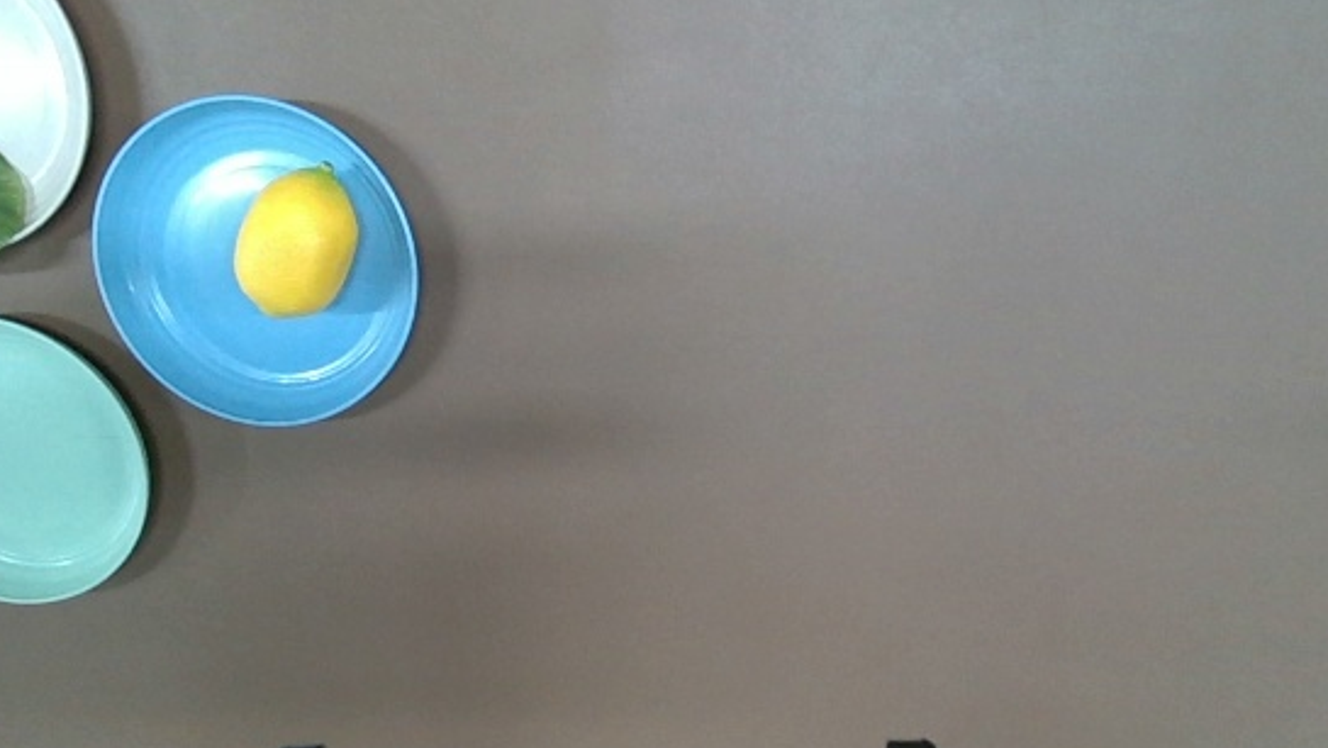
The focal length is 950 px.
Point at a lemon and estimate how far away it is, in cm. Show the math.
Pixel: (296, 239)
Opposite edges: (297, 171), (297, 315)
Size in the image = 315 - 171 = 144 px
Real size: about 8.0 cm
Depth = focal length * real size / size in the image = 950 * 8.0 / 144 = 52.8 cm
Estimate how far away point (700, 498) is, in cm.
61.4
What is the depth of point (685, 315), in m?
0.582
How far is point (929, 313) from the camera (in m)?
0.573
